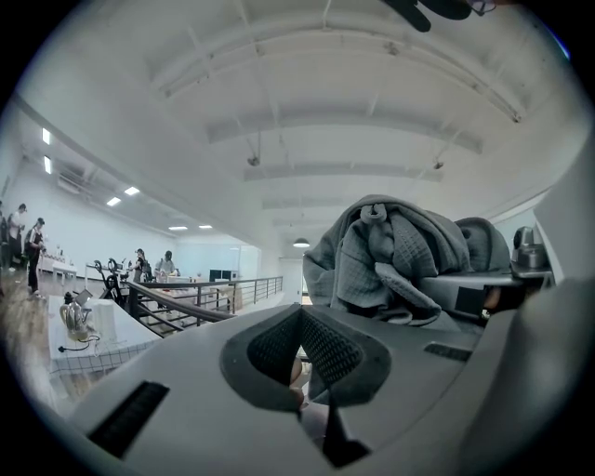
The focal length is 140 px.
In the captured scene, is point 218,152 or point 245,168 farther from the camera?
point 245,168

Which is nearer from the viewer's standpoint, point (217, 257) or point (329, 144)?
point (329, 144)

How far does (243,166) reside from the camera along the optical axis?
303.5cm

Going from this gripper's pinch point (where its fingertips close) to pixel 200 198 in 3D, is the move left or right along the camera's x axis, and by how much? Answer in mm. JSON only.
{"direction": "left", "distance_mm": 1815}

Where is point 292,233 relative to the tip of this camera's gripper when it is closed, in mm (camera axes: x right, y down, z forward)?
(-371, -193, 6476)

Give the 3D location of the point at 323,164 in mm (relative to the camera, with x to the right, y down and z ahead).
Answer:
(583, -1778, 3178)

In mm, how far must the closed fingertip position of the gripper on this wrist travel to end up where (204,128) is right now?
3173

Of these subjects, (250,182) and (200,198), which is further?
(250,182)

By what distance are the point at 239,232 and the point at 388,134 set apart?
4.11 m

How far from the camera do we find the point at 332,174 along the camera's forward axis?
3.25m

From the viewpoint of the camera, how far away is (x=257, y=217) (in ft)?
15.06

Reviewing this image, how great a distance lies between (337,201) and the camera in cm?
462.3

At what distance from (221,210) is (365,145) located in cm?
340.6

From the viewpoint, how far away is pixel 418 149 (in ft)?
7.33

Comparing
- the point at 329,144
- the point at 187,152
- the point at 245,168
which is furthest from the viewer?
the point at 245,168

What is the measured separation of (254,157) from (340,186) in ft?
9.14

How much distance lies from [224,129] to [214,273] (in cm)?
366.4

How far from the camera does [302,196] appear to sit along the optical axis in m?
4.52

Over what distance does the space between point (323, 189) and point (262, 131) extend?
2507 millimetres

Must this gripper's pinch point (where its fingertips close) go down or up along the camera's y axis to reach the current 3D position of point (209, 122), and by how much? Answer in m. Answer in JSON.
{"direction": "up", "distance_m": 2.037}

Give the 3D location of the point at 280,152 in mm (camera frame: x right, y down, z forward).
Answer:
(-431, -1852, 2774)

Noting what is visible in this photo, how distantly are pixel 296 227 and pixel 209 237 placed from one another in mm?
3600

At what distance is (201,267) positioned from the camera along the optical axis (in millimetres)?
4688

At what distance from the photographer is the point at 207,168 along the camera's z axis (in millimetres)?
2270

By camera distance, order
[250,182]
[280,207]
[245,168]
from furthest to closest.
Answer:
1. [280,207]
2. [250,182]
3. [245,168]

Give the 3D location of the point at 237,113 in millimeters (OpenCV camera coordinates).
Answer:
(-1017, -2003, 1735)

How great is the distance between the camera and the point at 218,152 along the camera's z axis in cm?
239.7
